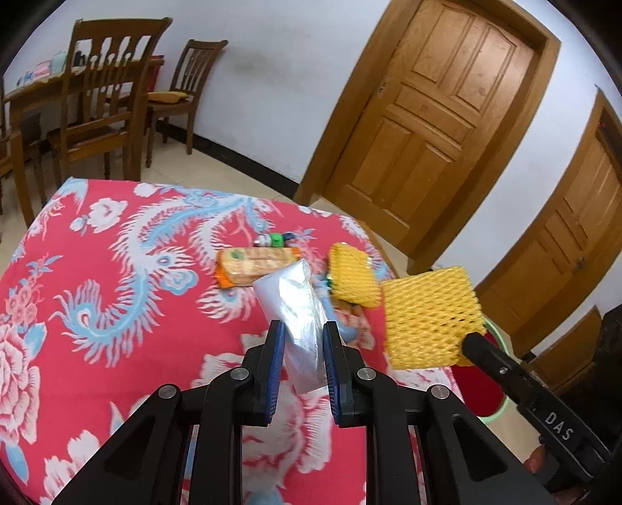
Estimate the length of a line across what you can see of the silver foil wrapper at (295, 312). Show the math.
True size: about 7.0 cm
Edge pixels: (278, 269), (324, 387)
Apparent size = sqrt((324 - 278)^2 + (387 - 269)^2) = 127 px
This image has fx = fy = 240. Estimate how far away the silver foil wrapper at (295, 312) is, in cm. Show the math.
Distance from the camera = focal length * true size / apparent size = 240 * 7.0 / 127 = 13.2 cm
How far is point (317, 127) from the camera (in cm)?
124.1
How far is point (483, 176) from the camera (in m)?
0.985
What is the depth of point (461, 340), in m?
0.139
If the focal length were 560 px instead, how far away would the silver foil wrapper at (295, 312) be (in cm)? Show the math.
Distance from the camera = focal length * true size / apparent size = 560 * 7.0 / 127 = 30.9 cm
